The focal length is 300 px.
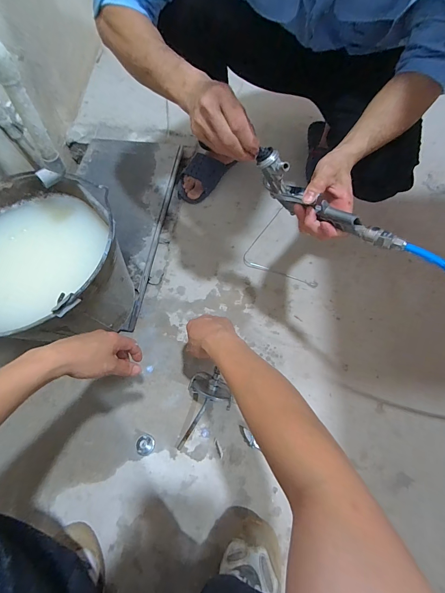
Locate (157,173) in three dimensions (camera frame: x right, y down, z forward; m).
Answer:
(-0.198, -0.374, 0.915)

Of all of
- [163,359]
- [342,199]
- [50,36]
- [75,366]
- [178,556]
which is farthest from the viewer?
[50,36]

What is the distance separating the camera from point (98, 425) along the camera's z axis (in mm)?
642

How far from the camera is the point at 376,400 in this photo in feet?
2.112

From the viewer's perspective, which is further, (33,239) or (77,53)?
(77,53)

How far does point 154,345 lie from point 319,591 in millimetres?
588

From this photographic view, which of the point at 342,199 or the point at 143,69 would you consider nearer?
the point at 342,199

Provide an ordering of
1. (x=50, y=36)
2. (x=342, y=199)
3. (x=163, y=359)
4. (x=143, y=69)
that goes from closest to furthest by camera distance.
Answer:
(x=342, y=199), (x=143, y=69), (x=163, y=359), (x=50, y=36)

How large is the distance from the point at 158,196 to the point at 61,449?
676 millimetres

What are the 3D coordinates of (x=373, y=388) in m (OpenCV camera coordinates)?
(0.329, 0.202, 0.658)

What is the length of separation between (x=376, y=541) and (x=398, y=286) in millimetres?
668

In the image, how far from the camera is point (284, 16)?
0.525 meters

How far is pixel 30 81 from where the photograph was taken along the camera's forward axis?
2.771 ft

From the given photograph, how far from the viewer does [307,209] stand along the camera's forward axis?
437 mm

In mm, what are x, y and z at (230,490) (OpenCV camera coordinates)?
(15, 375, 583)

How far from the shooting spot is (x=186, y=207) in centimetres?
89.4

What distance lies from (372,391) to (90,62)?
1.469m

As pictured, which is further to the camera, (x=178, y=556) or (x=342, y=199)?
(x=178, y=556)

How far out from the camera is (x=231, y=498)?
57.9 cm

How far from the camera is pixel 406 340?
26.77 inches

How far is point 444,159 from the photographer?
0.963 meters

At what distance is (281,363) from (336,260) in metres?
0.320

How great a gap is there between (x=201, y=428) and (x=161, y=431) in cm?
8.6
